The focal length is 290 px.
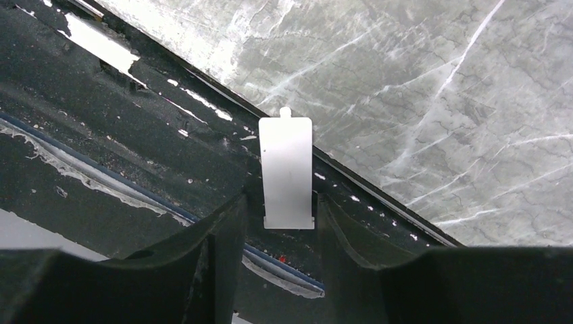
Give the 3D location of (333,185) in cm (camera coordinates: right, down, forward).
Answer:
(2.1, 1.3, 14.8)

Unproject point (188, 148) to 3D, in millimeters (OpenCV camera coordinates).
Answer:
(-50, -6, 141)

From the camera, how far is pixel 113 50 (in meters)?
0.122

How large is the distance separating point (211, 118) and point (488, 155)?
0.130 metres

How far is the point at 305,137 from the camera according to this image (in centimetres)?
13.5

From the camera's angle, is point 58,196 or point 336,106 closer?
point 336,106

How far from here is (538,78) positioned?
12.0 centimetres

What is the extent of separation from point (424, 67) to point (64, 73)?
15.4 centimetres

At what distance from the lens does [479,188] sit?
0.476ft

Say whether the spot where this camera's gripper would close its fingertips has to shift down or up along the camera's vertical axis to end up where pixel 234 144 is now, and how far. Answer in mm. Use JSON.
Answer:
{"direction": "up", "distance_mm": 26}

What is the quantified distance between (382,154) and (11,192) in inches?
7.51

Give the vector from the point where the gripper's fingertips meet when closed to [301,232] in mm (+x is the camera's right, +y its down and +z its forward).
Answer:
(11, 21, 13)

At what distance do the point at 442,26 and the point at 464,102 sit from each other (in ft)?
0.112

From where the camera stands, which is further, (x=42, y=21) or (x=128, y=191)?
(x=128, y=191)

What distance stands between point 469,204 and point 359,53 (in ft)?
0.318

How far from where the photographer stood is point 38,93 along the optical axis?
0.432ft

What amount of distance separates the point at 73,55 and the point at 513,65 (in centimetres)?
18.4

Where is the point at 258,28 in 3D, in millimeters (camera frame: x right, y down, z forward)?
(-13, -53, 117)

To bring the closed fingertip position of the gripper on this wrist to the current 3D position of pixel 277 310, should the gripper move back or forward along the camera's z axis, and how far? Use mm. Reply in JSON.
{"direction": "forward", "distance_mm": 35}

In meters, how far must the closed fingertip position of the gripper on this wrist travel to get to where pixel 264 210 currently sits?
0.013

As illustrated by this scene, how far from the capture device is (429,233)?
16.0cm

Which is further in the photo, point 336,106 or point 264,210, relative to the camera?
point 264,210

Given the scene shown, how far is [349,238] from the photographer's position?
0.277 ft

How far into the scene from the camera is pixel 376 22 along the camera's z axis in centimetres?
11.4

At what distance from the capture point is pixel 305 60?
121mm
